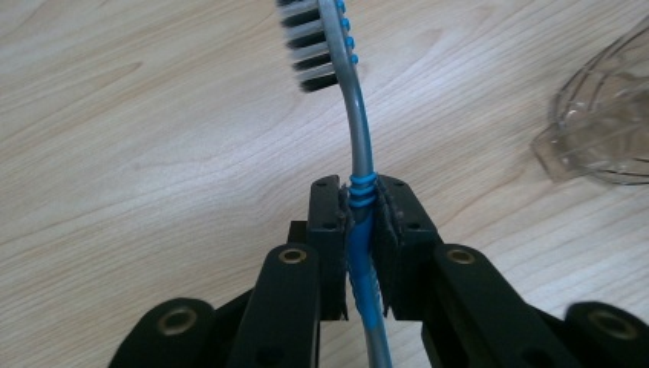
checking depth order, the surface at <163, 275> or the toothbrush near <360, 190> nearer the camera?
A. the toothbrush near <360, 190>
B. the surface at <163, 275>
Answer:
A. the toothbrush near <360, 190>
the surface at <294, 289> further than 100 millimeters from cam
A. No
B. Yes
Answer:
A. No
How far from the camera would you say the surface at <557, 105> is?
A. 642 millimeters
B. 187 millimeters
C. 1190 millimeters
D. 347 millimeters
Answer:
B. 187 millimeters
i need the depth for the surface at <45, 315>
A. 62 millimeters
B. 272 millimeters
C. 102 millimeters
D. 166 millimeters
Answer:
D. 166 millimeters
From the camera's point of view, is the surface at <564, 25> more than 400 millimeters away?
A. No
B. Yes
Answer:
A. No
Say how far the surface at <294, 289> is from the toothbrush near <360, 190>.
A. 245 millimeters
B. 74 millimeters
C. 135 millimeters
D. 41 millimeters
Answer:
D. 41 millimeters
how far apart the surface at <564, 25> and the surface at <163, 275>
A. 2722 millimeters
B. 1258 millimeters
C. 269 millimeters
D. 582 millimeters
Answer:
C. 269 millimeters
